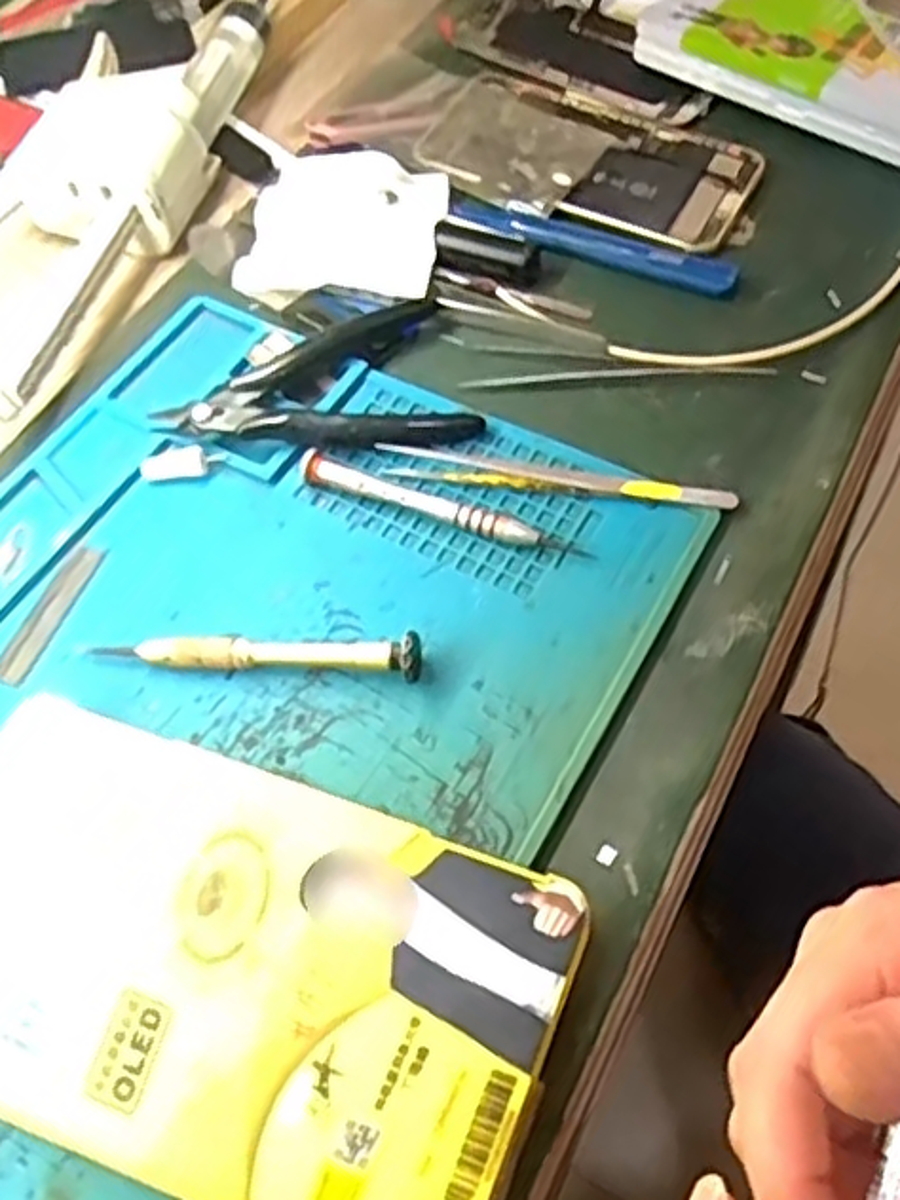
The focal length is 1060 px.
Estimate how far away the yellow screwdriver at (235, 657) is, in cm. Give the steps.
Edge pixels: (88, 652), (423, 652)
Actual span across the line of sight ≈ 11.3 cm
Apparent span = 423 - 88 = 335 px
Depth = focal length * actual span / apparent span = 1060 * 11.3 / 335 = 35.8 cm
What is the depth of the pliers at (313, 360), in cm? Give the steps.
Edge pixels: (155, 415), (484, 431)
Actual span across the line of sight ≈ 13.1 cm
Apparent span = sqrt((484 - 155)^2 + (431 - 415)^2) = 329 px
Depth = focal length * actual span / apparent span = 1060 * 13.1 / 329 = 42.2 cm
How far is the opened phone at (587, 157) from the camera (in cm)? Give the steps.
Edge pixels: (432, 124), (745, 209)
Actual span across the line of sight ≈ 15.6 cm
Apparent span = sqrt((745 - 432)^2 + (209 - 124)^2) = 324 px
Depth = focal length * actual span / apparent span = 1060 * 15.6 / 324 = 51.0 cm
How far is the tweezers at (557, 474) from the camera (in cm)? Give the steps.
Edge pixels: (374, 448), (739, 498)
Actual span across the line of sight ≈ 14.0 cm
Apparent span = sqrt((739 - 374)^2 + (498 - 448)^2) = 368 px
Depth = focal length * actual span / apparent span = 1060 * 14.0 / 368 = 40.3 cm
